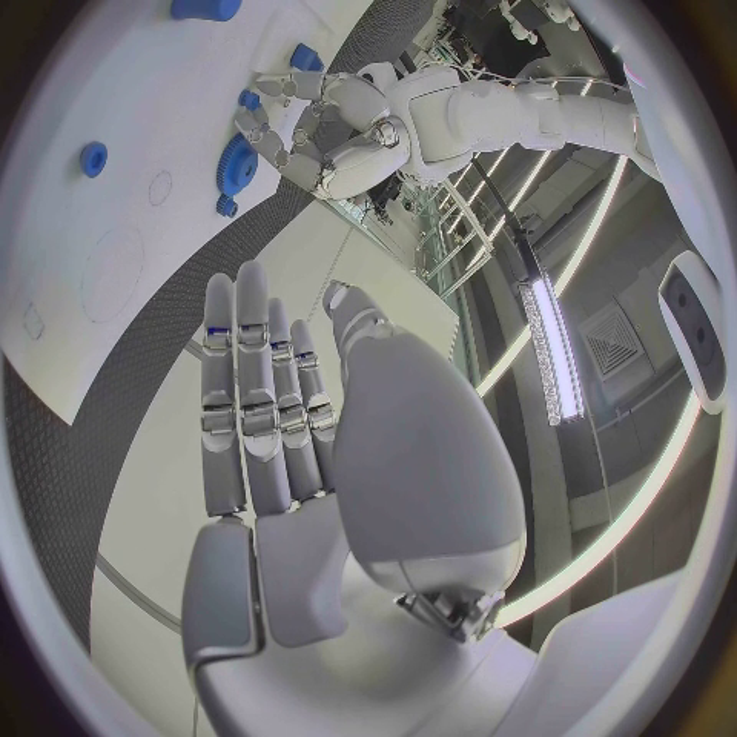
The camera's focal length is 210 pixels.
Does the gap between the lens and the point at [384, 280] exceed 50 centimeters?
yes
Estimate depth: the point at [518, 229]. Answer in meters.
0.534 meters
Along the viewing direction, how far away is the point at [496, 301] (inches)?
88.4 inches
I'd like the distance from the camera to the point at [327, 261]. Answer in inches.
42.4 inches
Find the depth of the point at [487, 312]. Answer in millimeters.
2329 millimeters
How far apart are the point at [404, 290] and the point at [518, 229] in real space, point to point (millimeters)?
749 millimeters
